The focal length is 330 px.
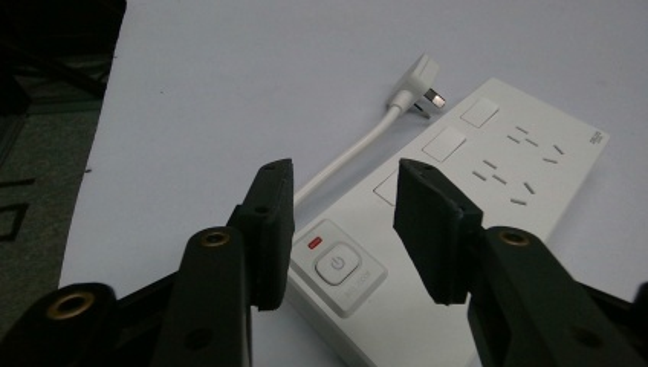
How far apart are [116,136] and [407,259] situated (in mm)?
196

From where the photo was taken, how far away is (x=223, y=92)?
0.251 m

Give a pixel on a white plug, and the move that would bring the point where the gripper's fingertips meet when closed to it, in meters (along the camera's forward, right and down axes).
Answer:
(421, 81), offset (0.109, 0.056, -0.076)

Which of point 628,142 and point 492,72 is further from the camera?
point 492,72

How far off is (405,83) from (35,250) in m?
0.956

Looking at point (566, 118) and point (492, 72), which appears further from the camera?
point (492, 72)

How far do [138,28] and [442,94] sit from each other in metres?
0.275

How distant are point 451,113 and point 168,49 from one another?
23.6 cm

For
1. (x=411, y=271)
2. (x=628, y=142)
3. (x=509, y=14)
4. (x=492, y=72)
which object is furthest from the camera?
(x=509, y=14)

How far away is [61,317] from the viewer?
5.5 centimetres

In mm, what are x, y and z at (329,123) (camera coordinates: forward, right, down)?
(239, 4, -44)

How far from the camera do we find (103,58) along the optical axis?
122.2 centimetres

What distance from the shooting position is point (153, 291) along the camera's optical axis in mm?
69

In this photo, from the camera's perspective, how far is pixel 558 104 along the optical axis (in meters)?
0.273

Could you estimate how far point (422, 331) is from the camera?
130 millimetres

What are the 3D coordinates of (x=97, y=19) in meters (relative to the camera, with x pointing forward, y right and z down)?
(1.135, -0.784, -0.568)

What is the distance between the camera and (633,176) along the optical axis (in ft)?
0.746

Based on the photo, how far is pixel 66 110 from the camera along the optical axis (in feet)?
3.518
